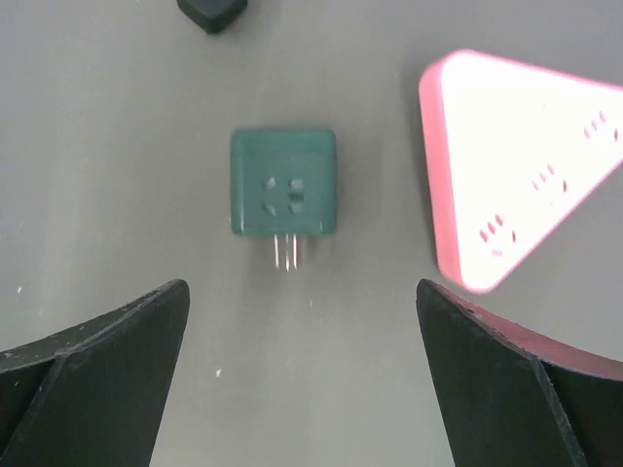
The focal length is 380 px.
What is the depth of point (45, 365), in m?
0.069
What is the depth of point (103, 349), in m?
0.086
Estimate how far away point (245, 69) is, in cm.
25.3
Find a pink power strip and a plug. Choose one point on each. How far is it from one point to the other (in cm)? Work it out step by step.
Pink power strip: at (522, 140), depth ≈ 21.2 cm
Plug: at (282, 174), depth ≈ 19.8 cm
Offset across the image ≈ 13.5 cm
Depth offset = 21.2 - 19.8 = 1.4 cm
Total distance = √(offset across the image² + depth offset²) = √(13.5² + 1.4²) = 13.6 cm
